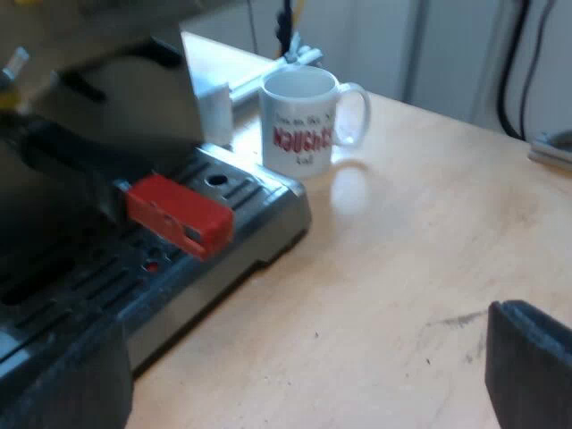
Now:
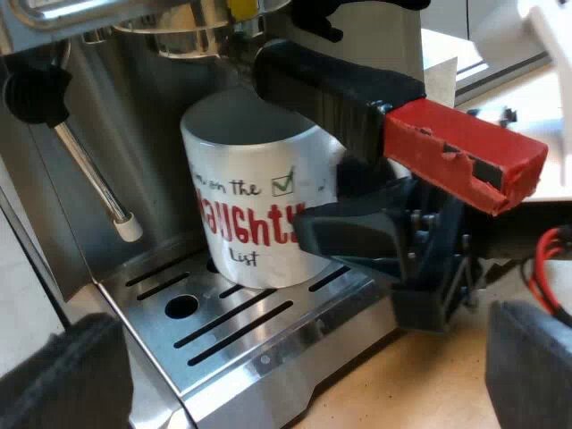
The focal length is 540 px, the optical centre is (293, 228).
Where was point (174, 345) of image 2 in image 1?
out of view
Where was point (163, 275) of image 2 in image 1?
out of view
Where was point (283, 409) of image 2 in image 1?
hidden
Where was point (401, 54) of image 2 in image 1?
[172, 92]
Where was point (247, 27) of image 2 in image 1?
[11, 108]
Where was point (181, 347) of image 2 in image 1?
out of view
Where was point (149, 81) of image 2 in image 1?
out of view
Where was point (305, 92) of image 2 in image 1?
[64, 169]
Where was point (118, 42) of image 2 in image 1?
out of view
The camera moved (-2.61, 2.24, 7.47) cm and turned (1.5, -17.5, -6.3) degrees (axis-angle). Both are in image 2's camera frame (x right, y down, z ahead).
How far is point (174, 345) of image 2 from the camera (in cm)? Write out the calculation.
Same point in image 1: out of view, so can't triangulate
Depth by eye ≈ 28.9 cm
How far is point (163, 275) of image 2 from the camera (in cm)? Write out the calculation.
Same point in image 1: out of view, so can't triangulate
Depth by eye ≈ 33.1 cm
